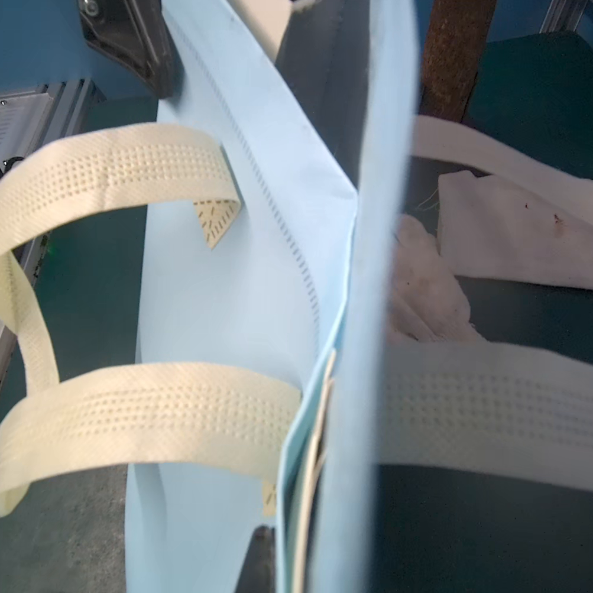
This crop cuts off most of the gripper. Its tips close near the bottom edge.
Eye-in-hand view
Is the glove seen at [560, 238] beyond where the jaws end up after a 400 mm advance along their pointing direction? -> no
